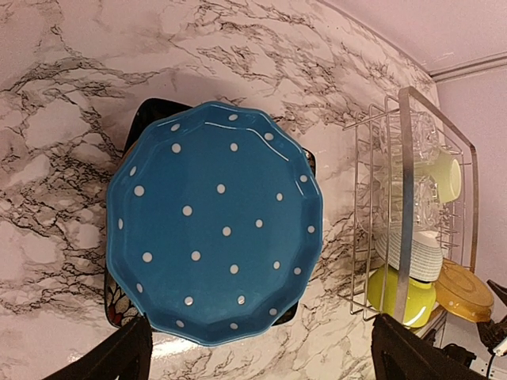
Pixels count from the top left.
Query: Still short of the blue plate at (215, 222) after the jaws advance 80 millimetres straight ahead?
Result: Yep
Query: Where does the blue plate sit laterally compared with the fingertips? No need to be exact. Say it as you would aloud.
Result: Thirty-six millimetres to the left
